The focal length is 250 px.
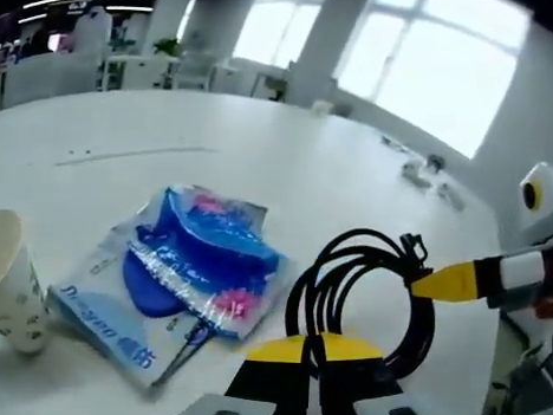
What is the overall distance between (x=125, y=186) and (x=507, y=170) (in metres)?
2.264

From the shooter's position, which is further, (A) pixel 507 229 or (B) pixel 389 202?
(A) pixel 507 229

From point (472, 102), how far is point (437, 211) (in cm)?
172.6

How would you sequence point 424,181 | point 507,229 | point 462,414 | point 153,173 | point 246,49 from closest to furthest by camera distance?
1. point 462,414
2. point 153,173
3. point 424,181
4. point 507,229
5. point 246,49

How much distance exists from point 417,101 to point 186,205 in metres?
2.337

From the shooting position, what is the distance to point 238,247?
0.637 feet

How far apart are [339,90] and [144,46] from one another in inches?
138.80

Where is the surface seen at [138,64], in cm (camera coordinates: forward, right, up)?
(222.4, -162.4, 165.8)

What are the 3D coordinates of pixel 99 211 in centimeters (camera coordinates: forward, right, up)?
(23.3, -20.1, 0.1)

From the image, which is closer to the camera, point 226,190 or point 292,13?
point 226,190

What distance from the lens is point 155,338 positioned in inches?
5.52

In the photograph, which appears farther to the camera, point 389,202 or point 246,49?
point 246,49

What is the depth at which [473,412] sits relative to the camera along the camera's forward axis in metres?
0.125

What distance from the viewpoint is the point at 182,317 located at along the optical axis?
162 millimetres

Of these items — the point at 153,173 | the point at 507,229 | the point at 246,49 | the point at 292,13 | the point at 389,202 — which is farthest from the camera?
the point at 246,49

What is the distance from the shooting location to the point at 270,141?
59.1 centimetres

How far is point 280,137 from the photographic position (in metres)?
0.647

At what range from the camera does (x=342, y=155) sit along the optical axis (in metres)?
0.688

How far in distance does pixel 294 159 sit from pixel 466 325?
449mm

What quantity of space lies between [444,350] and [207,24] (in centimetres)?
568.2

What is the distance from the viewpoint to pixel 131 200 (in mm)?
266

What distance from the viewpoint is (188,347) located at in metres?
0.146

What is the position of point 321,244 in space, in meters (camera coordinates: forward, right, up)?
(0.304, 0.056, -0.045)
